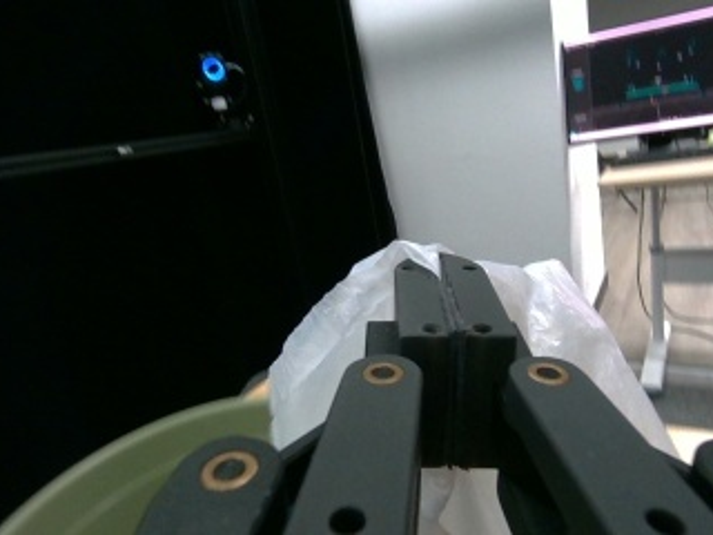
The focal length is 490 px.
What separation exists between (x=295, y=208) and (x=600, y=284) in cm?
151.2

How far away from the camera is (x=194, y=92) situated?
1.481m

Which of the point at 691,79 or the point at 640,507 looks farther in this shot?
the point at 691,79

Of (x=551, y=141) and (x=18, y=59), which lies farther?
(x=551, y=141)

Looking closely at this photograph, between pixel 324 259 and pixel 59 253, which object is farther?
pixel 324 259

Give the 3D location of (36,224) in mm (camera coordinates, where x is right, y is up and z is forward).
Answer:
(-717, 98, 1138)

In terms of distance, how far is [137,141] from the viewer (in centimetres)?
127.4

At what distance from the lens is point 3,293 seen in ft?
3.612

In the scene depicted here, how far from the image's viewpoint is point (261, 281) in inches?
65.95

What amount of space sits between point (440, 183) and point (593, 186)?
764 millimetres

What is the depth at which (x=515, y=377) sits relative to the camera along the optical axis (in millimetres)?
71

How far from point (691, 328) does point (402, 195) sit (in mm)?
1298

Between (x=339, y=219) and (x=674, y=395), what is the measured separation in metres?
1.259

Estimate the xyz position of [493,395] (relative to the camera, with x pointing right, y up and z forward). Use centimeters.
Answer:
(2.4, -2.2, 8.3)

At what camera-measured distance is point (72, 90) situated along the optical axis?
47.63 inches

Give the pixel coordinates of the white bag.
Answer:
(558, 324)

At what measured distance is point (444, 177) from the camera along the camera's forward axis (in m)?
1.909

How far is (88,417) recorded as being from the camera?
1.253 meters
